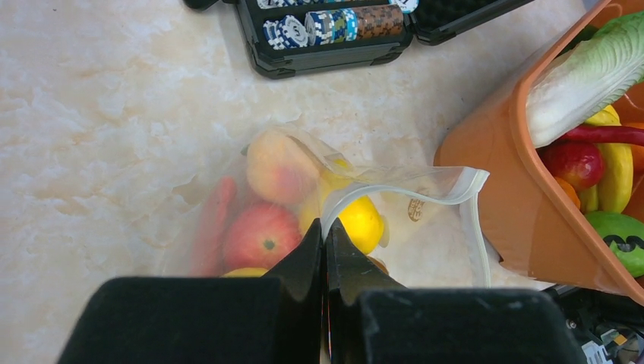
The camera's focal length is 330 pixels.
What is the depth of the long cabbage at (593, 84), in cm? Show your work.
Physical size ≈ 7.0 cm
Edges: (570, 51), (607, 104)
Size in the image = √((607 − 570)² + (104 − 51)²) = 65 px
Distance from the camera = focal length × physical size / size in the image = 330 × 7.0 / 65 = 35.5 cm
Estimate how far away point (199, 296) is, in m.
0.032
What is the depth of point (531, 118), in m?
0.320
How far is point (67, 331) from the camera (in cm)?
29.9
